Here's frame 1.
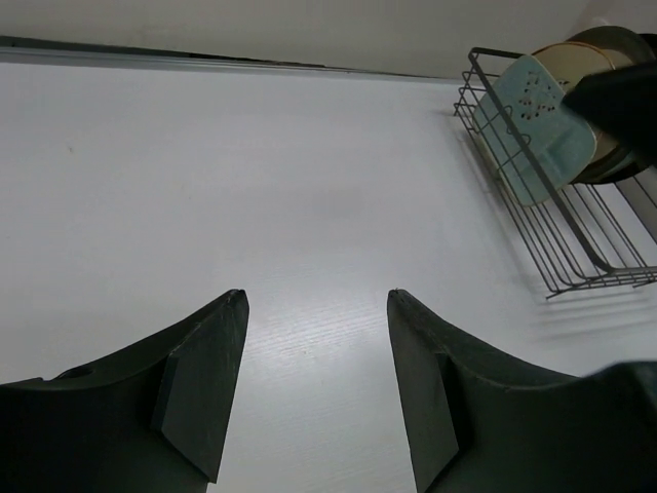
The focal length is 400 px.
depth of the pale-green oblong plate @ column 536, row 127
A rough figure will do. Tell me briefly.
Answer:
Maybe 556 millimeters.
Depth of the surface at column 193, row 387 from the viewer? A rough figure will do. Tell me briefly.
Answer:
Approximately 92 millimeters.
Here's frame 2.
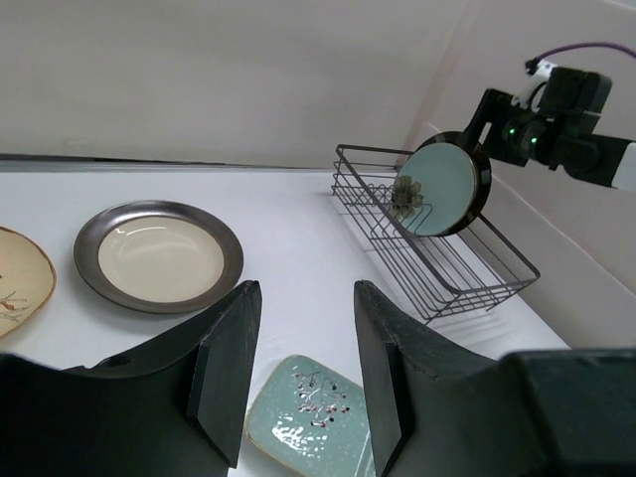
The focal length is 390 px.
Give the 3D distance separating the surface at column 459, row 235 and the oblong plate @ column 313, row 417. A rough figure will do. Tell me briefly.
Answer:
Roughly 681 millimeters in a straight line.
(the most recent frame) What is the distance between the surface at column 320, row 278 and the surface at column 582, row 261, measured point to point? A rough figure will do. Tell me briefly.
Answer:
Straight line: 537 millimeters.
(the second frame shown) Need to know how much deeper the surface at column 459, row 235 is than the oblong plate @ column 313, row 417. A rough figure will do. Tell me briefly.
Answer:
Something like 531 millimeters.
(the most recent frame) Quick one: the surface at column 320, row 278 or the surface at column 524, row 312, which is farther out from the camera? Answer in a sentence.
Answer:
The surface at column 524, row 312 is more distant.
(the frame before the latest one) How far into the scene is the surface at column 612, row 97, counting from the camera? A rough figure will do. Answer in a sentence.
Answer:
Its depth is about 216 millimeters.
